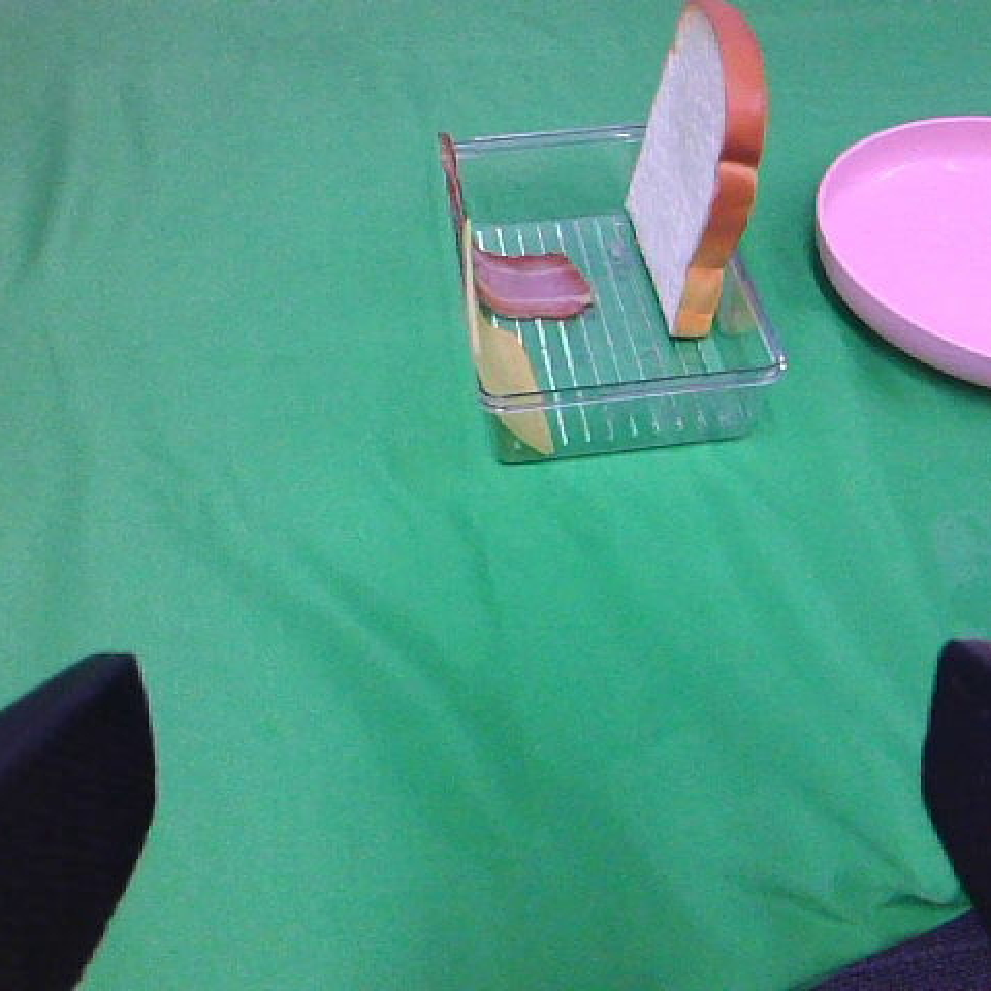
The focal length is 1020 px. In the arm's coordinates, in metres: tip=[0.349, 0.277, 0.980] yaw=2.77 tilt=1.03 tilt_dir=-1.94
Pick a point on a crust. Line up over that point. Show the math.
Crust: pixel (740, 50)
Where the gripper would land: below the image
Error right in the image ≈ 0.088 m
Error up in the image ≈ 0.352 m
Image right, in the arm's axes = (cos(yaw), sin(yaw)) = (cos(2.77), sin(2.77)) = (-0.932, 0.363)
Image up, in the arm's axes = (-sin(yaw), cos(yaw)) = (-0.363, -0.932)
Move = error right × image right + error up × image up = 0.088 × (-0.932, 0.363) + 0.352 × (-0.363, -0.932) = (-0.210, -0.296) m
Target = tip + move = (0.349, 0.277) + (-0.210, -0.296) = (0.139, -0.019) m
Length of the move = √((-0.210)² + (-0.296)²) = 0.363 m
Already lined up (within 0.02 m)? 0.363 ≥ 0.02, so no
